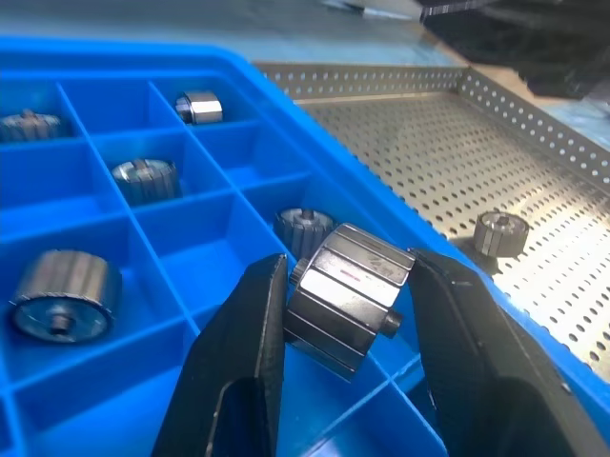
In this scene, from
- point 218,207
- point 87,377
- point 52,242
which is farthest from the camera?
point 218,207

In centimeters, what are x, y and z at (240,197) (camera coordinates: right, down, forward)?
(-3.1, -1.7, 18.0)

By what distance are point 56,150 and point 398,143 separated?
11.63 inches

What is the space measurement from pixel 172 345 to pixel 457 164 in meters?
0.335

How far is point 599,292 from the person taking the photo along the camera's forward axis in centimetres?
28.3

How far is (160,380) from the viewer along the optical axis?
139mm

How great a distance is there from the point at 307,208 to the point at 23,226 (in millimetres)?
137

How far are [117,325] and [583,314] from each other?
11.49 inches

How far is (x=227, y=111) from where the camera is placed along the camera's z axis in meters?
0.251

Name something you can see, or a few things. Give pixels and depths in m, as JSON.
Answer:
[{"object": "metal rollers", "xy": [345, 291], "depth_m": 0.083}]

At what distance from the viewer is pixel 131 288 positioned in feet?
0.536

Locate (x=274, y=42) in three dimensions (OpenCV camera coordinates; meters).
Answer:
(-0.040, -0.237, 0.462)

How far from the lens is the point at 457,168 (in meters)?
0.370

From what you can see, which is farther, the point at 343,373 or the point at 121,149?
the point at 121,149

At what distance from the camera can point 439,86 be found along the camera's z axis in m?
0.514

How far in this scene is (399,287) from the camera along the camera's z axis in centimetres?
8.6

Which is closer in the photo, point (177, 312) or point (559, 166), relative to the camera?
point (177, 312)

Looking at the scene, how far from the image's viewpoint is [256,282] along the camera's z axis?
3.19 inches
